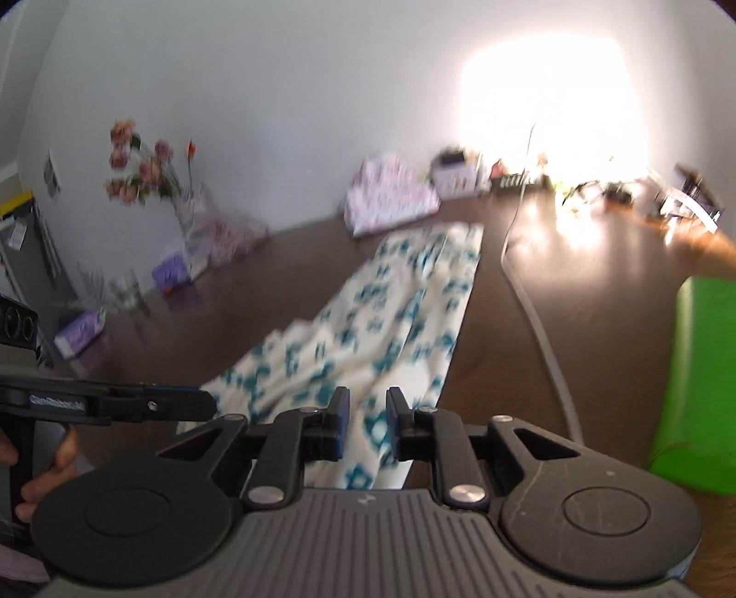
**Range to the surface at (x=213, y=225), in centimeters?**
Close to 98.1 centimeters.

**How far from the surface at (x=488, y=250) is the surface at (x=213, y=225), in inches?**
35.1 inches or so.

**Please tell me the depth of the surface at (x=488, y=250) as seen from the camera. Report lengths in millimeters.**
Depth: 398 millimeters.

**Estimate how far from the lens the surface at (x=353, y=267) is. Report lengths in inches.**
Its depth is about 19.3 inches.

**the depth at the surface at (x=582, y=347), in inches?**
It's 8.1 inches away.

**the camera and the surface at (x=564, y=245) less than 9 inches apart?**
no

